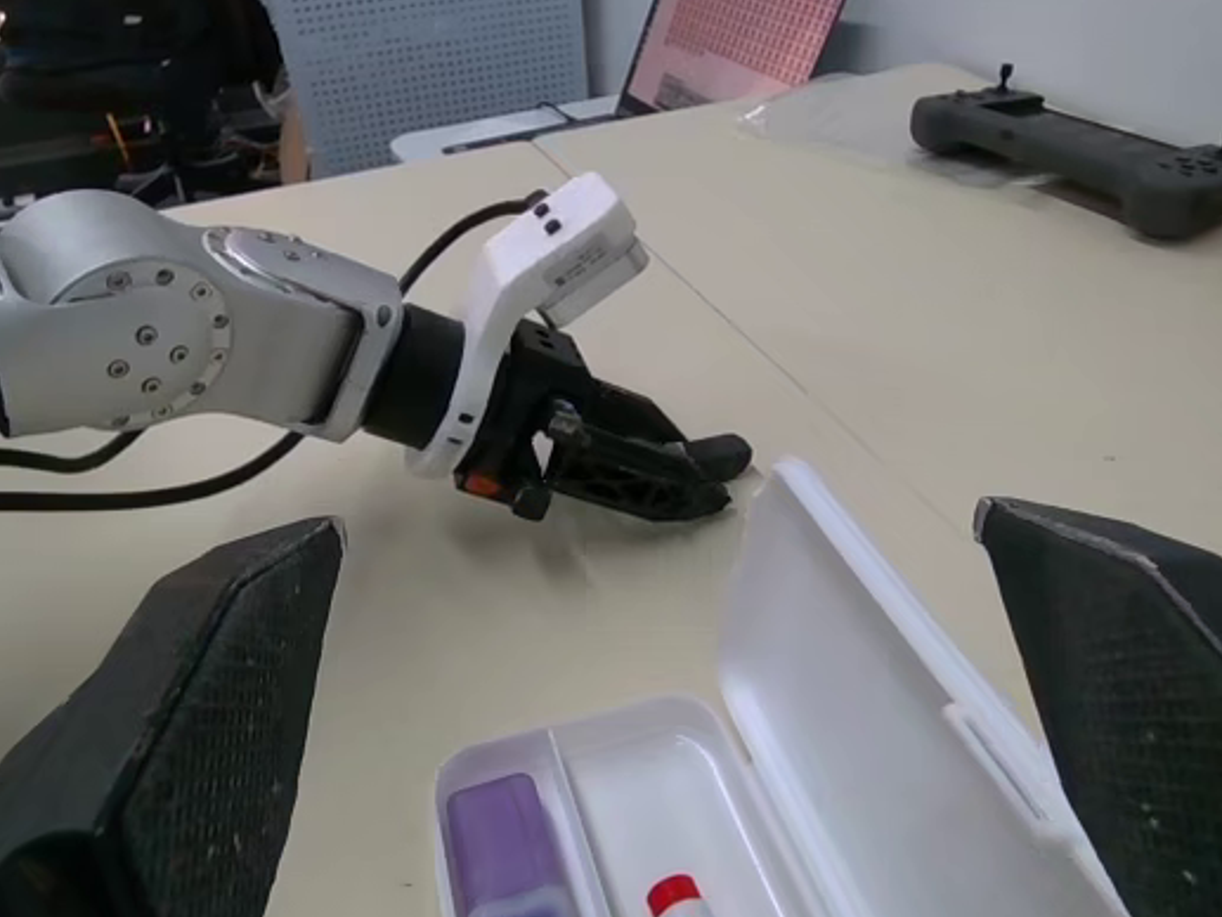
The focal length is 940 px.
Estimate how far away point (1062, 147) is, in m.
0.592
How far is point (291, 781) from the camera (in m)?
0.086
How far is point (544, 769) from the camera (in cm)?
27.5
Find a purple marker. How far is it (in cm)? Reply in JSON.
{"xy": [516, 896], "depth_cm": 24.2}
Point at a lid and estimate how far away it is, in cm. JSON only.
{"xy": [956, 873], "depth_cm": 18.6}
